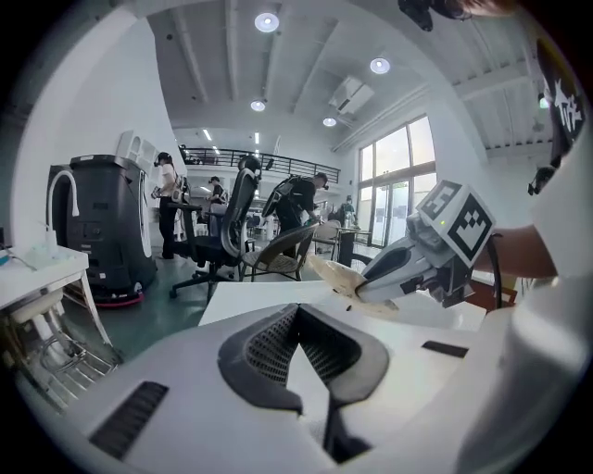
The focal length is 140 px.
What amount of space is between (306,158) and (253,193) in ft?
18.241

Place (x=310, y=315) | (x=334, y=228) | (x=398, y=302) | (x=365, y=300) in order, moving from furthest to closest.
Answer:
1. (x=334, y=228)
2. (x=398, y=302)
3. (x=365, y=300)
4. (x=310, y=315)

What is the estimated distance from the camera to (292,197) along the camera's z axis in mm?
1835

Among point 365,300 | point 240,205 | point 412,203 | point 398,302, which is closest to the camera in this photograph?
point 365,300

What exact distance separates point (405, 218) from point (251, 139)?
254.60 inches

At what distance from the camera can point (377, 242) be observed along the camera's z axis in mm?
4550

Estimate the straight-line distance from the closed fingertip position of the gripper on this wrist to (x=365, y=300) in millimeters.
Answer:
110

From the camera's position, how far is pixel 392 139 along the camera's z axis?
3704mm

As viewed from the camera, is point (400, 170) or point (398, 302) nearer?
point (398, 302)

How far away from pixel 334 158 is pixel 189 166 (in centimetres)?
636.1

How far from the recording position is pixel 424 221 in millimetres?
138

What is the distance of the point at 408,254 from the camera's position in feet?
0.509

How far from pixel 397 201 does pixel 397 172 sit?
939 mm

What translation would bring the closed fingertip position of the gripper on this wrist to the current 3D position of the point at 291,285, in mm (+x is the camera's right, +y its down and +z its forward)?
(-18, 91, 279)

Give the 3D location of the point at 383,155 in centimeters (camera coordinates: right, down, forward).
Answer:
(319.1, -292.4, 417.7)

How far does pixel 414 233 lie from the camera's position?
0.155 meters

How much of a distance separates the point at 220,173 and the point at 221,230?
5.280 metres

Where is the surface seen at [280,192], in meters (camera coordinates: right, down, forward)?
(-0.202, -0.599, 1.871)

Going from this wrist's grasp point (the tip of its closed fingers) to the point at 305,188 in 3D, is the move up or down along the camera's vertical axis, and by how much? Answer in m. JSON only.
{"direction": "up", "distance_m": 0.680}

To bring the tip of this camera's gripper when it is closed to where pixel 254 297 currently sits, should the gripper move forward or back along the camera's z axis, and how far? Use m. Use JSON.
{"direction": "forward", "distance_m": 0.206}

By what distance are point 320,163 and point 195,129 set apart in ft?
18.962

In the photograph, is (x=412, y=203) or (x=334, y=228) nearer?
(x=334, y=228)

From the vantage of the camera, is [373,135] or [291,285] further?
[373,135]

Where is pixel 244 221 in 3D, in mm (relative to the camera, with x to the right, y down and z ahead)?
(-394, -107, 1048)

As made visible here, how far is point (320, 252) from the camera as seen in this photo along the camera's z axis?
331.5 cm

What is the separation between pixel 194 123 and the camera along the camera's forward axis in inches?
160.83

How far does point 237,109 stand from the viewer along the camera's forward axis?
4282 millimetres
